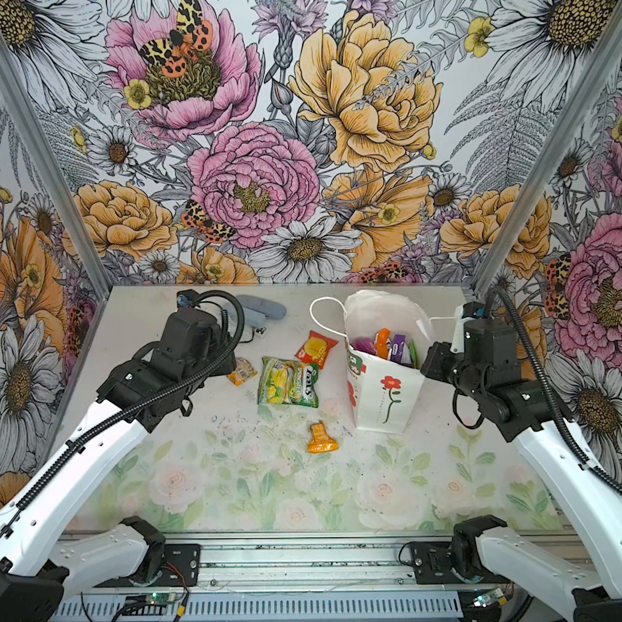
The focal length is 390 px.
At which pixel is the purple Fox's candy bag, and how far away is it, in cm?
(396, 346), 85.7 cm
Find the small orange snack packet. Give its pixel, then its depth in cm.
(321, 442), 90.0 cm
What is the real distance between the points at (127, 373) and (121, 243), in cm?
76.2
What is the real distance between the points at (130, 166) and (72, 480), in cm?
78.5
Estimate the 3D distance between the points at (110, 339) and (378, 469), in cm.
77.5
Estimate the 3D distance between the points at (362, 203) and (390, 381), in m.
0.514
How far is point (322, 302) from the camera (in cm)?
78.9
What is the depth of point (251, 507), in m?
0.823
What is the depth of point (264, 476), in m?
0.864
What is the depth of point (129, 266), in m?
1.204
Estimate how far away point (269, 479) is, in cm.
86.2
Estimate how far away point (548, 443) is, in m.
0.470
